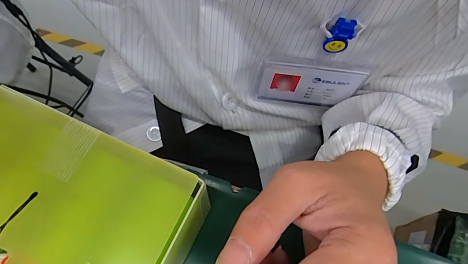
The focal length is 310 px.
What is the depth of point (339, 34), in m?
0.23
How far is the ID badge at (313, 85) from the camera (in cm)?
30.3
